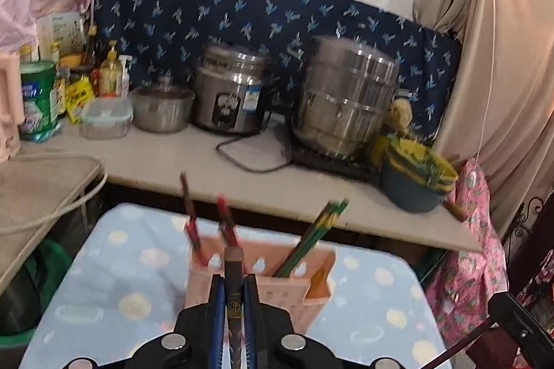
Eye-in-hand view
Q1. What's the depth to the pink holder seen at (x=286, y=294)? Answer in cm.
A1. approx. 33.9 centimeters

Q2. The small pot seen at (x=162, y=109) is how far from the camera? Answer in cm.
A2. approx. 80.9 centimeters

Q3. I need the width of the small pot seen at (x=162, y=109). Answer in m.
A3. approx. 0.177 meters

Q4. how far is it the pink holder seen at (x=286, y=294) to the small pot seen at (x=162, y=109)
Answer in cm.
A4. approx. 65.2 centimeters

